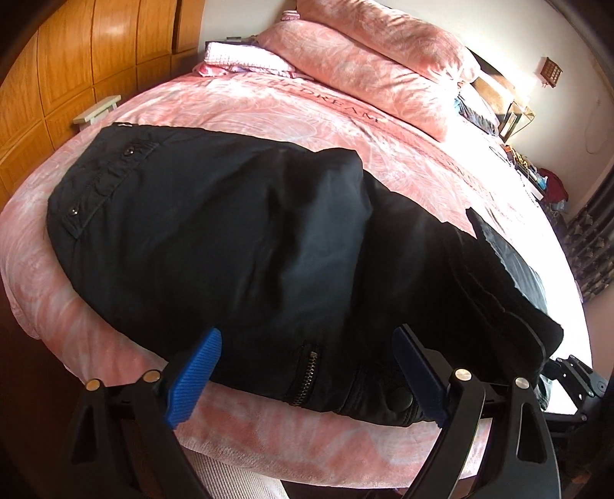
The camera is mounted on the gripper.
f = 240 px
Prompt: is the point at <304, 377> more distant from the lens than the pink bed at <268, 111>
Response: No

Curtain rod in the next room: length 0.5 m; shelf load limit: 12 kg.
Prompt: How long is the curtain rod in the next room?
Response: The curtain rod is 0.5 m long.

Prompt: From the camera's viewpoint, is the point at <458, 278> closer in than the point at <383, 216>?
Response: Yes

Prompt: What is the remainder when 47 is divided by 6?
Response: The remainder is 5.

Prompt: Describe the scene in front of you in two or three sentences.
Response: A black garment with a metal zipper is spread out on a bed with pink and white patterned bedding. Matching pillows lie at the far side of the bed, and there is wooden panelling on the left. Black gripper parts with blue pads are visible in the foreground.

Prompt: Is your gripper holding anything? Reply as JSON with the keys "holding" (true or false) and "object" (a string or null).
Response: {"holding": false, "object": null}

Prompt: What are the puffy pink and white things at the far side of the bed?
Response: They are pillows.

